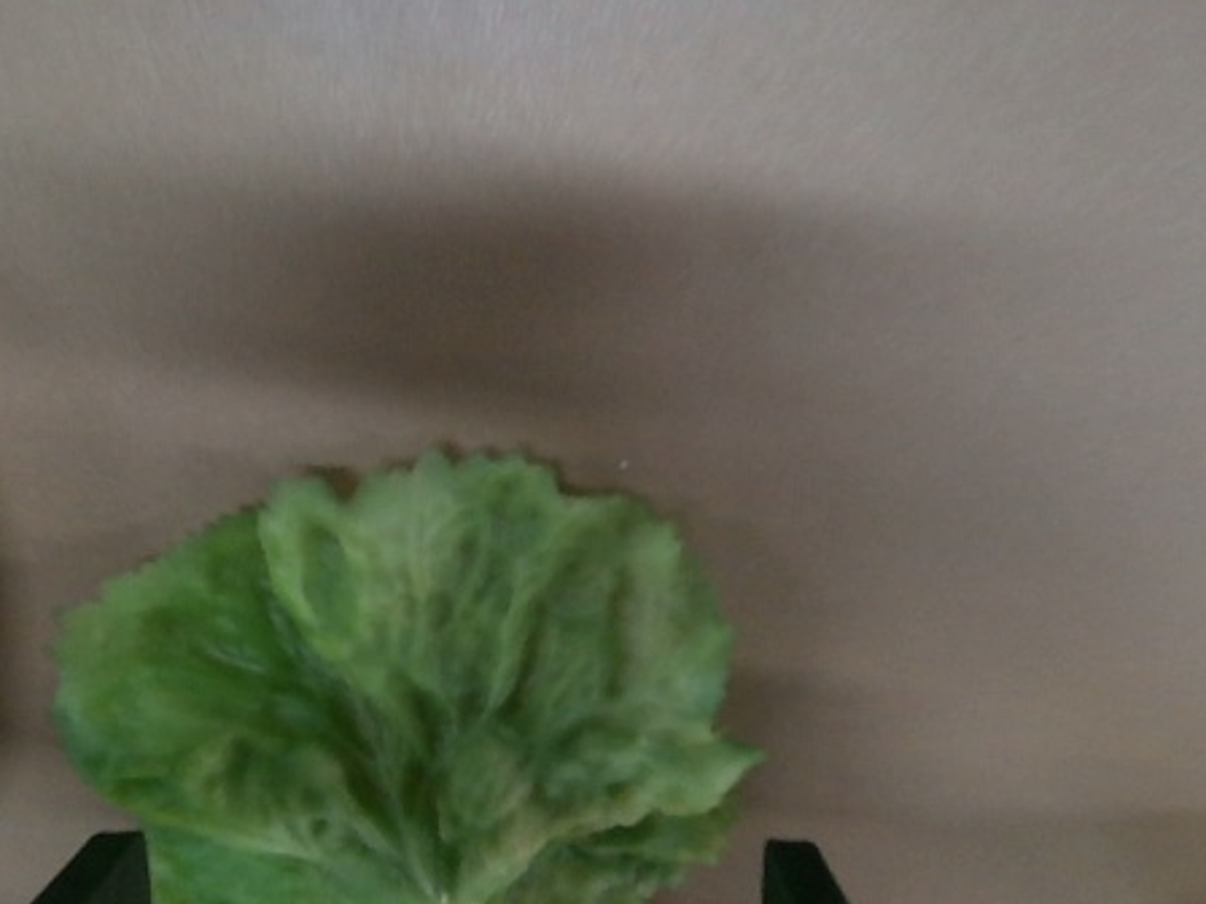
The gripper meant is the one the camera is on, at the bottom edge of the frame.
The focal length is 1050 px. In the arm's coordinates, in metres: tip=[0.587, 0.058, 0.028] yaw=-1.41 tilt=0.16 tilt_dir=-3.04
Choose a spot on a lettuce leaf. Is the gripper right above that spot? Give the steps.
Lettuce leaf: at (423, 765)
Spot straight below the gripper: (470, 819)
Offset right in the picture ~ -0.008 m
Offset up in the picture ~ 0.007 m
Picture right, in the arm's axes = (cos(yaw), sin(yaw)) = (cos(-1.41), sin(-1.41)) = (0.160, -0.987)
Picture up, in the arm's axes = (-sin(yaw), cos(yaw)) = (0.987, 0.160)
Move = offset right * picture right + offset up * picture up = -0.008 * (0.160, -0.987) + 0.007 * (0.987, 0.160) = (0.006, 0.009) m
New position = tip + move = (0.587, 0.058) + (0.006, 0.009) = (0.593, 0.067) m
Distance to move = sqrt(0.006**2 + 0.009**2) = 0.011 m
Lined up (within 0.02 m)? 0.011 < 0.02, so yes
